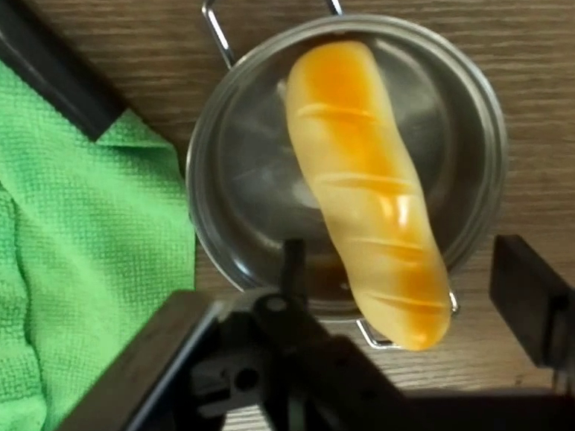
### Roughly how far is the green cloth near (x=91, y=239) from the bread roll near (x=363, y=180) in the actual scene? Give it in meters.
0.098 meters

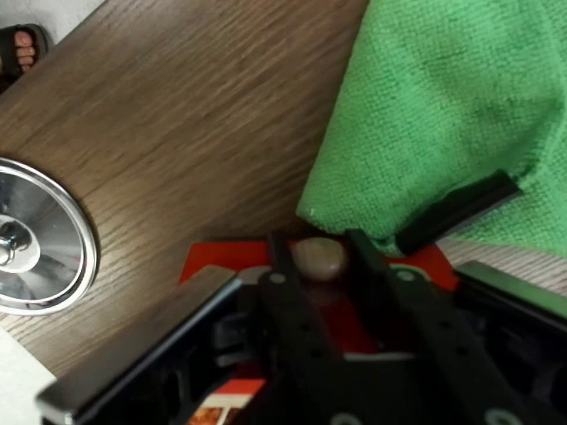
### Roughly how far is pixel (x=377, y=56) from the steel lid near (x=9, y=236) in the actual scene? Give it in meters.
0.208 meters

